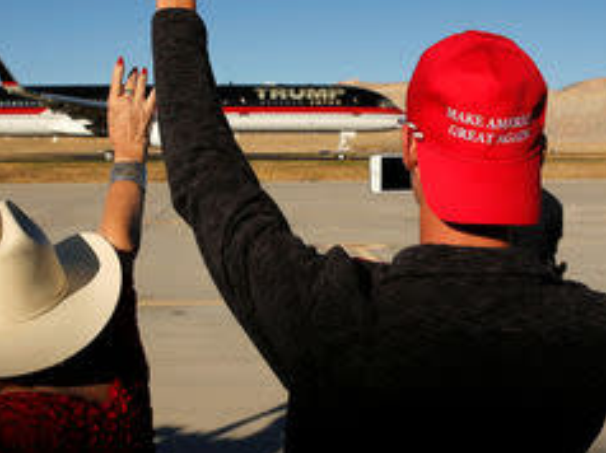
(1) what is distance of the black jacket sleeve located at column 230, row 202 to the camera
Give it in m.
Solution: 1.37 meters.
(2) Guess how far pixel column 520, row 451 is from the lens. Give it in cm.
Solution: 125 centimeters.
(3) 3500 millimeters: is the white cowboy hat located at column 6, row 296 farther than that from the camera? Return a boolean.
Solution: False
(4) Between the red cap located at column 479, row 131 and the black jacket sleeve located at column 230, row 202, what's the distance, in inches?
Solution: 13 inches.
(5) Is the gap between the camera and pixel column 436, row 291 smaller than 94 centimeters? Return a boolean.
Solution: False
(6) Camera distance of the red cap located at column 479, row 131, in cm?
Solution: 134 centimeters.
